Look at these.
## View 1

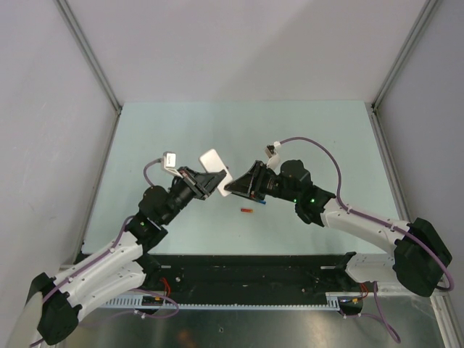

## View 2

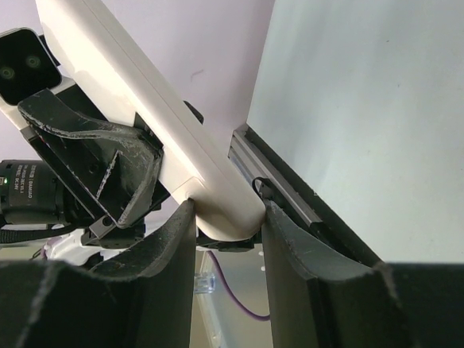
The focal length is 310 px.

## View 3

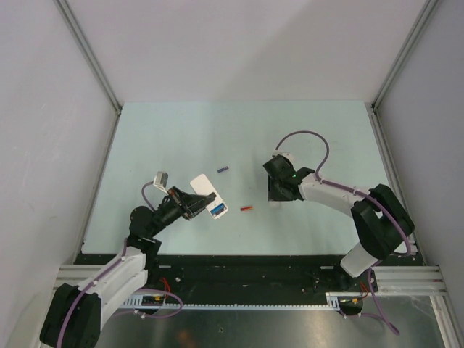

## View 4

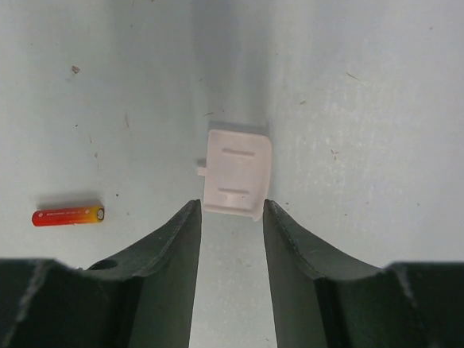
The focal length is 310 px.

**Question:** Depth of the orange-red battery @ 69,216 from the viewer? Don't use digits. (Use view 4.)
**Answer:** One hundred eighty-seven millimetres

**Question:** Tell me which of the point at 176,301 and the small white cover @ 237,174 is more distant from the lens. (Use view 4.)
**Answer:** The small white cover @ 237,174

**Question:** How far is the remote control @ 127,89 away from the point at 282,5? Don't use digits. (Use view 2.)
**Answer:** Five hundred thirty millimetres

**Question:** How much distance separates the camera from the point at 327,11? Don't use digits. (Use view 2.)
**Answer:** Four hundred thirty-seven millimetres

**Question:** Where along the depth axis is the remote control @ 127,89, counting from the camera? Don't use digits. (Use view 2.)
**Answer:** One hundred twenty-one millimetres

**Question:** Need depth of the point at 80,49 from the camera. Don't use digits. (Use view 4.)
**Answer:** One hundred fifty-eight millimetres

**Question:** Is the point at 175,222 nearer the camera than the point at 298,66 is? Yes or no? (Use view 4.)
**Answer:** Yes

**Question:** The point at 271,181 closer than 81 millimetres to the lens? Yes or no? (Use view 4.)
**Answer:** No

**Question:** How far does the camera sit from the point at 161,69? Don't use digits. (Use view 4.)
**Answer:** One hundred fifty-eight millimetres

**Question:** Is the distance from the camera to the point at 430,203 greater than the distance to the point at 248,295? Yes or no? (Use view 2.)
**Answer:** No

